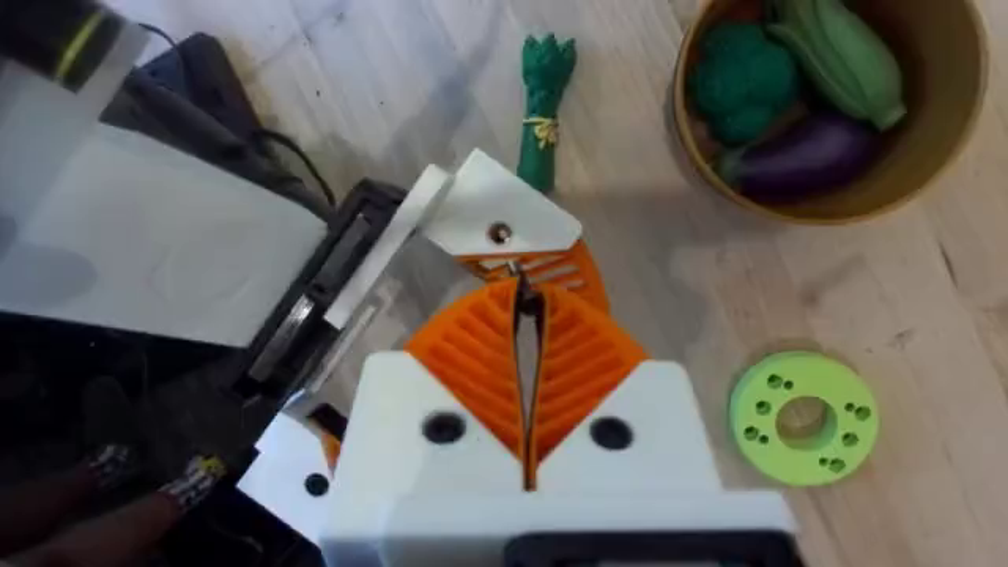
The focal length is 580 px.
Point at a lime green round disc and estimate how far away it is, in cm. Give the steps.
Pixel: (807, 462)
Edge pixels: (731, 418), (878, 418)
Size in pixels = 878 - 731 = 147 px
Physical size: about 8.9 cm
Distance from the camera = focal length * physical size / size in pixels = 580 * 8.9 / 147 = 35.1 cm
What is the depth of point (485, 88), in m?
0.392
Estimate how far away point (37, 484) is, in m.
1.203
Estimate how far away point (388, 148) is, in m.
0.407
